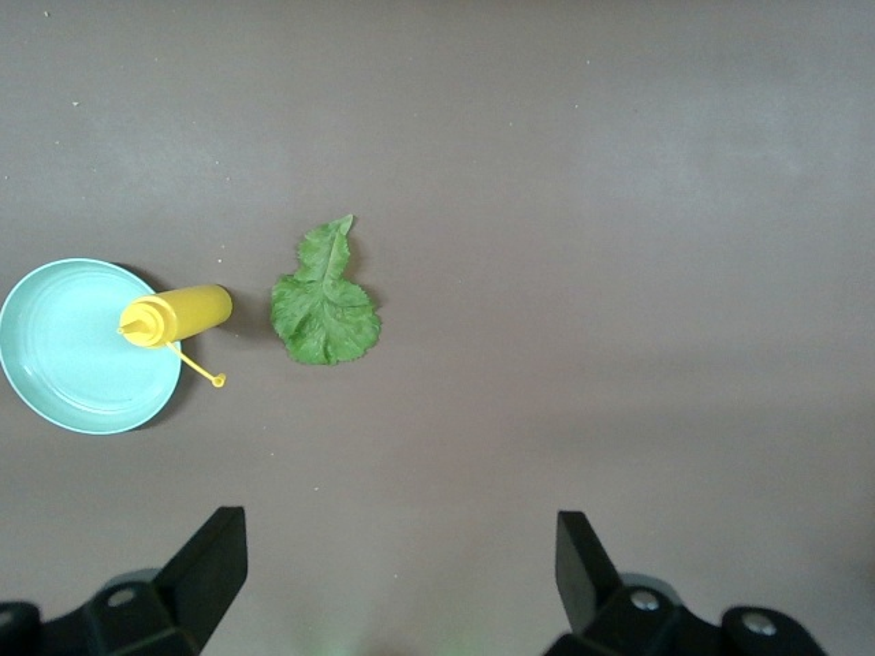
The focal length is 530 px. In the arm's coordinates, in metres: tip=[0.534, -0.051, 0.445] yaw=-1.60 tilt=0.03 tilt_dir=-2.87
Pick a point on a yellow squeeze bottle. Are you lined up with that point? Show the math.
Yellow squeeze bottle: pixel (156, 320)
Going straight down, the gripper lands at: (423, 324)
Error right in the image ≈ -0.226 m
Error up in the image ≈ 0.028 m
Image right, in the arm's axes = (cos(yaw), sin(yaw)) = (cos(-1.60), sin(-1.60)) = (-0.029, -1.000)
Image up, in the arm's axes = (-sin(yaw), cos(yaw)) = (1.000, -0.029)
Move = error right * image right + error up * image up = -0.226 * (-0.029, -1.000) + 0.028 * (1.000, -0.029) = (0.035, 0.225) m
Goal = tip + move = (0.534, -0.051) + (0.035, 0.225) = (0.569, 0.174) m
Length of the move = sqrt(0.035^2 + 0.225^2) = 0.228 m
Lined up (within 0.02 m)? 0.228 >= 0.02, so no
